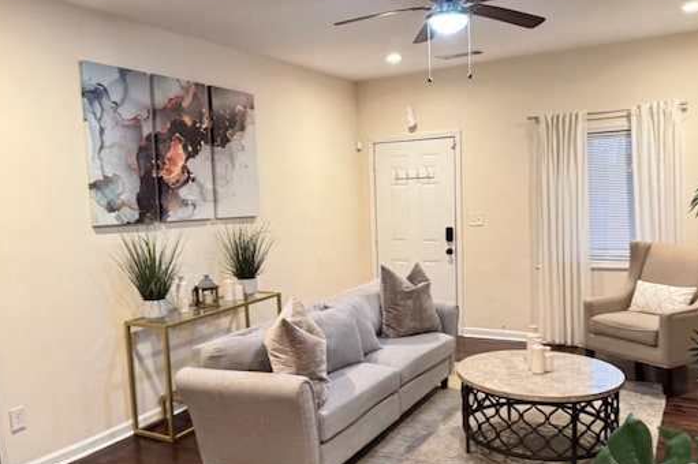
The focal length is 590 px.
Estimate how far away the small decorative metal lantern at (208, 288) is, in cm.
429.3
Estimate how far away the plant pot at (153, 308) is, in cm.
377.5
